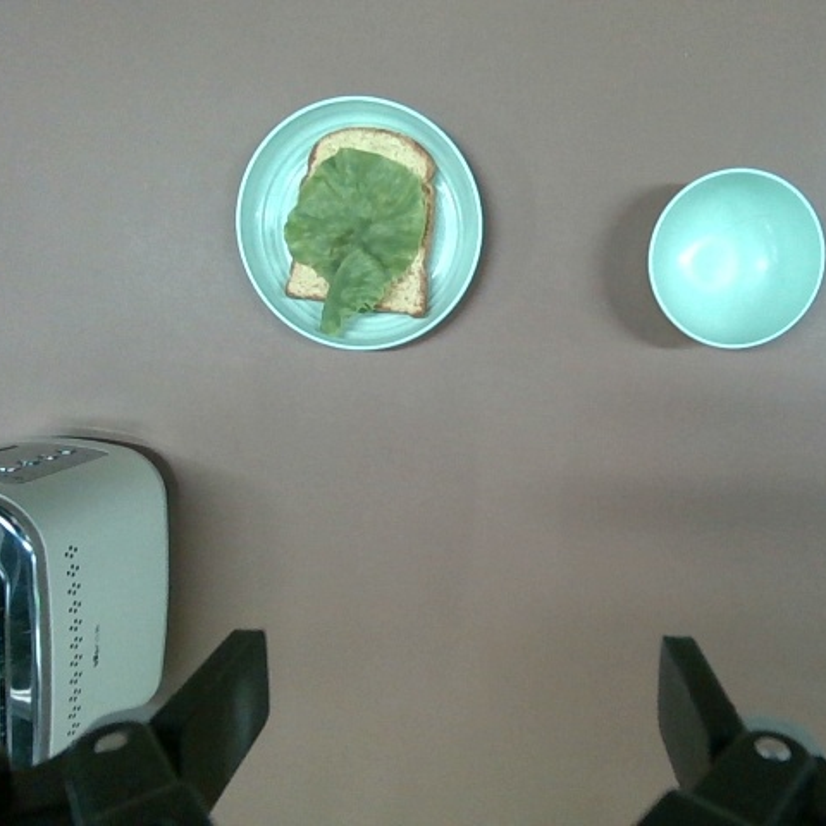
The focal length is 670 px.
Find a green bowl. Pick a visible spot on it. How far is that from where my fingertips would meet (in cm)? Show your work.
Where the fingertips would meet: pixel (464, 672), depth ≈ 16.4 cm
Green bowl: pixel (735, 245), depth ≈ 54.8 cm
Forward = object depth - fingertip depth = 54.8 - 16.4 = 38.4 cm
Right of the fingertips ≈ 19.9 cm
Down from the fingertips ≈ -20.7 cm
Straight-line distance = sqrt(forward^2 + right^2 + down^2) = sqrt(38.4^2 + 19.9^2 + (-20.7)^2) = 47.9 cm
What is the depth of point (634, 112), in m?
0.544
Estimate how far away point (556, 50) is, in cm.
53.8
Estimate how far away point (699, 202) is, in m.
0.525
